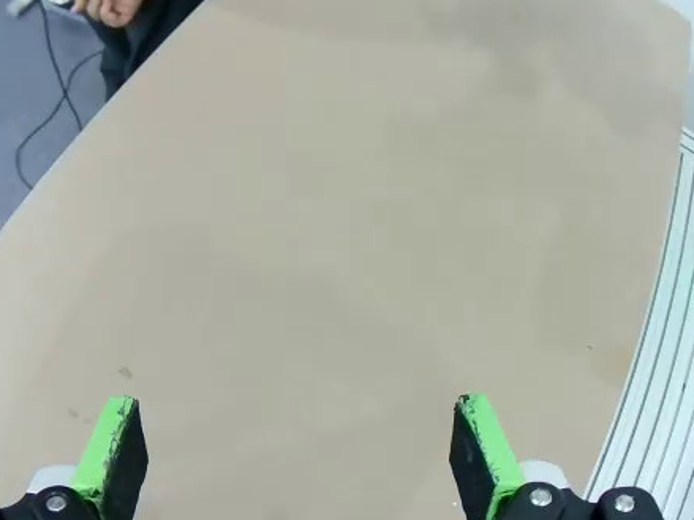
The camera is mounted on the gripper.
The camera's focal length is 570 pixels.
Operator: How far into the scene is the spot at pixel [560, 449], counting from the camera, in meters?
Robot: 0.475 m
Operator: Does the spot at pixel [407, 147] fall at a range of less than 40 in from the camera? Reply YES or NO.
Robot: YES
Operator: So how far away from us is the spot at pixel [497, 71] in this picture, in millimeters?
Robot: 624 mm
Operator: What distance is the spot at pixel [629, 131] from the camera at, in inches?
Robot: 24.5 in
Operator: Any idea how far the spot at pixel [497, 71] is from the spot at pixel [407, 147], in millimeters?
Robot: 164 mm
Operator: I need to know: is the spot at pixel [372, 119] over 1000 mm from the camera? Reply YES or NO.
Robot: NO
